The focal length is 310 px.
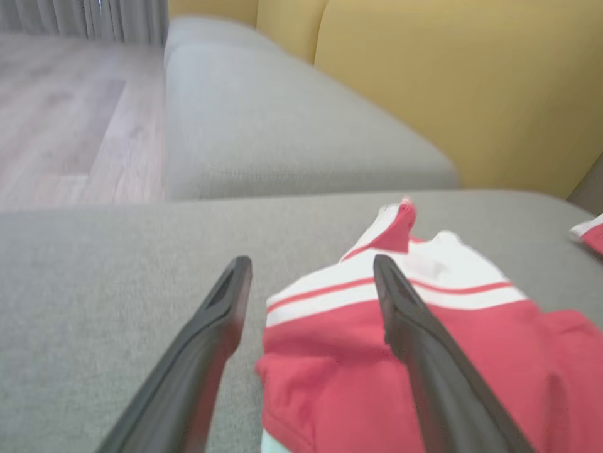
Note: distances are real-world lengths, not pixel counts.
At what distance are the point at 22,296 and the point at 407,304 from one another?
0.217 m

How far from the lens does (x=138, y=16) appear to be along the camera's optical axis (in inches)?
108.36

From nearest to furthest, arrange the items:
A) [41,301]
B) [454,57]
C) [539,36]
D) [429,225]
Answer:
[41,301] → [429,225] → [539,36] → [454,57]

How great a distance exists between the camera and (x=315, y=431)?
10.2cm

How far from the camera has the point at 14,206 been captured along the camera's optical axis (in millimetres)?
801

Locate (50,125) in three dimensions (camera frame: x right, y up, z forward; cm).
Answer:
(-98.8, 39.8, 121.6)

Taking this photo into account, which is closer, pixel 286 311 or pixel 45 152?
pixel 286 311

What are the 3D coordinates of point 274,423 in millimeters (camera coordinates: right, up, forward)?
(-10, -71, 107)

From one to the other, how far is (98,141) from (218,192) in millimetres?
1003

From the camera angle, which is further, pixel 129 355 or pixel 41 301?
pixel 41 301

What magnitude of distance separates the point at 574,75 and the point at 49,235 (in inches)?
30.01

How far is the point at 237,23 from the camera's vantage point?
211.9 cm

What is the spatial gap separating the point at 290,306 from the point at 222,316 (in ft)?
0.216

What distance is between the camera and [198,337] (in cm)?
7.2

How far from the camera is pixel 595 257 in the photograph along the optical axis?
1.066ft

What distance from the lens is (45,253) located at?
8.30 inches

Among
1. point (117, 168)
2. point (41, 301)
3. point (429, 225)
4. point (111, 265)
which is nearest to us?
point (41, 301)

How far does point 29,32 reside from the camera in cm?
256.7

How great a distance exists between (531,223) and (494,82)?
1.244ft

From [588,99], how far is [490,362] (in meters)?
0.676

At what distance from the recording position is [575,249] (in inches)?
13.06

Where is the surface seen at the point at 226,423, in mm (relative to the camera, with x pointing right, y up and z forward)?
(-35, -91, 136)

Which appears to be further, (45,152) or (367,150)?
(45,152)
